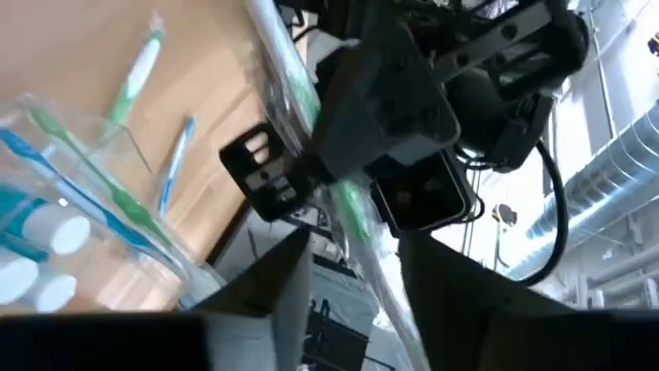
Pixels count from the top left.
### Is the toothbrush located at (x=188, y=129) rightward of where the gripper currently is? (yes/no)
No.

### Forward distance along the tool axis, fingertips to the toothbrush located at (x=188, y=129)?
12.0 in.

